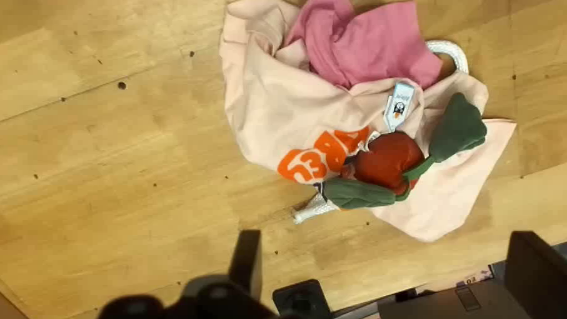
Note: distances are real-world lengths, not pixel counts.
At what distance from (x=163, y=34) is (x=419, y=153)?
0.314 m

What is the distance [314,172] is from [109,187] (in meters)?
0.269

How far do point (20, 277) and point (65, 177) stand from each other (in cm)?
18.8

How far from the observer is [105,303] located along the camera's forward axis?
0.694m

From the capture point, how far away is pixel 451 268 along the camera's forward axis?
2.322 feet

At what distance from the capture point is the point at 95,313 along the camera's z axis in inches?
27.63

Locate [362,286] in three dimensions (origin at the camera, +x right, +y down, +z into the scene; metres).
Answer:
(0.125, 0.202, 0.713)

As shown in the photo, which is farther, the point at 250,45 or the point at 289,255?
the point at 289,255

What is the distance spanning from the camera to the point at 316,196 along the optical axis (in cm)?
61.7

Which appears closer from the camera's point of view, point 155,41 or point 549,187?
point 155,41

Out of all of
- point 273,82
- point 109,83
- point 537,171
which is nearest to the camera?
point 273,82

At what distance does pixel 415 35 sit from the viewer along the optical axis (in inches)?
20.60

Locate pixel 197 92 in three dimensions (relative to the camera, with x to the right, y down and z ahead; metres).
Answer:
(-0.101, -0.079, 0.549)

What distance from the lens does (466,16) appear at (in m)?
0.527

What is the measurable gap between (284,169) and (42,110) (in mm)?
291

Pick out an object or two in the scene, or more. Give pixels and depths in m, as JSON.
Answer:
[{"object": "pink shirt", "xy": [367, 45], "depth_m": 0.510}, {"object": "radish", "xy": [389, 159], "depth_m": 0.504}, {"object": "peach shirt", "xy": [294, 102], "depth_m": 0.497}]

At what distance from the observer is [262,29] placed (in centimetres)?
51.5

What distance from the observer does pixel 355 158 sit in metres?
0.527
